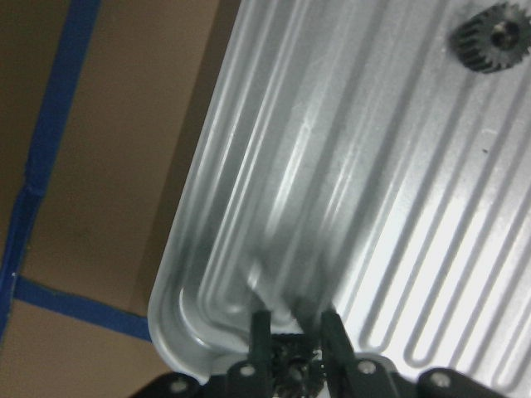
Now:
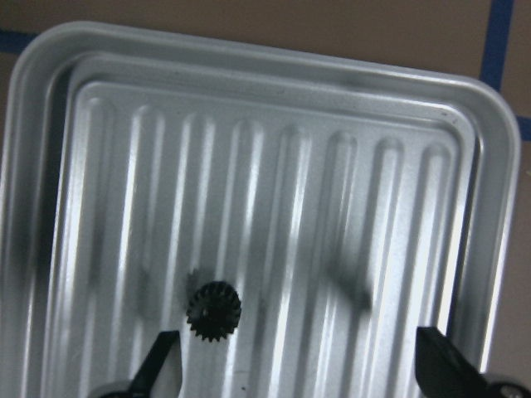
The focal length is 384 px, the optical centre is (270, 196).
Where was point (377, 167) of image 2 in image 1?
out of view
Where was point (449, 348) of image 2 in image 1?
on the gripper
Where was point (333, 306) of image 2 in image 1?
out of view
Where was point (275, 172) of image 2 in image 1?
out of view
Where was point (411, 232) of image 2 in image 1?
out of view
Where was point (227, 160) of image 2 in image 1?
out of view
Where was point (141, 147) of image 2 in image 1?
out of view
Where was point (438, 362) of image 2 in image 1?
on the gripper
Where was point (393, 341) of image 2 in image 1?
out of view
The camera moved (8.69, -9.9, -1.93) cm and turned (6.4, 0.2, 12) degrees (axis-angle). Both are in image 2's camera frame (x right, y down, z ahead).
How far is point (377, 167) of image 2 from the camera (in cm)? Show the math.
In image 1: out of view, so can't triangulate
Depth by eye ≈ 15.9 cm
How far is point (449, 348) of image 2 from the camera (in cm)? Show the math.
In image 1: it moves with the camera, so can't triangulate
Depth by eye ≈ 12.6 cm
